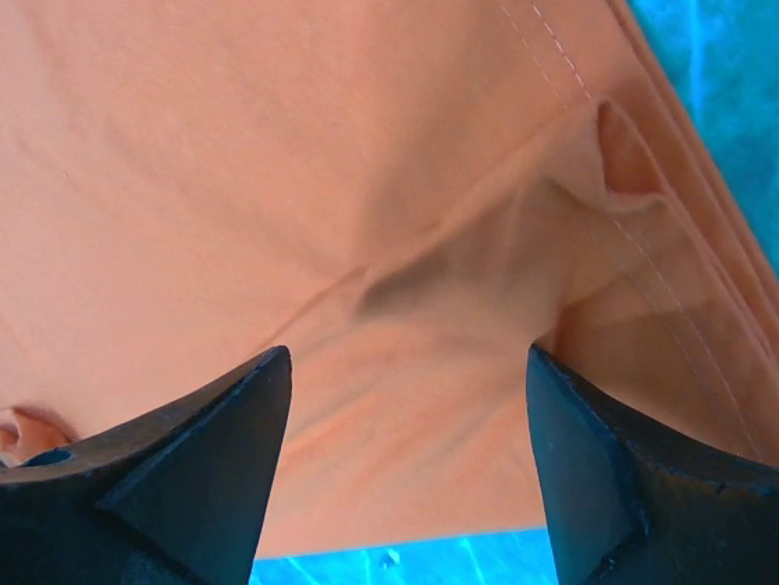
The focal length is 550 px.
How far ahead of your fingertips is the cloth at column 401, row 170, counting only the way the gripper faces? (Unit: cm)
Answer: ~3.7cm
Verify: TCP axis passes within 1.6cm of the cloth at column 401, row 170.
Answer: no
